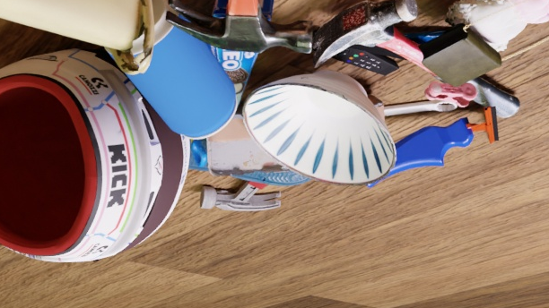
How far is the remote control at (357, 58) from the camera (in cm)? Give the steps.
Opposite edges: (317, 57), (399, 67)
True size across the view ≈ 9.5 cm
Apparent size = √((399 − 317)² + (67 − 57)²) = 83 px
Focal length ≈ 820 px
Depth = focal length × true size ÷ apparent size = 820 × 9.5 ÷ 83 = 93.9 cm
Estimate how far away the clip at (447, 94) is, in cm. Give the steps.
Opposite edges: (424, 91), (476, 96)
True size across the view ≈ 5.8 cm
Apparent size = √((476 − 424)² + (96 − 91)²) = 52 px
Depth = focal length × true size ÷ apparent size = 820 × 5.8 ÷ 52 = 91.5 cm
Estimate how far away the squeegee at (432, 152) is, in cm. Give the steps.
Opposite edges: (367, 186), (494, 109)
True size across the view ≈ 19.2 cm
Apparent size = √((494 − 367)² + (186 − 109)²) = 149 px
Depth = focal length × true size ÷ apparent size = 820 × 19.2 ÷ 149 = 105.7 cm
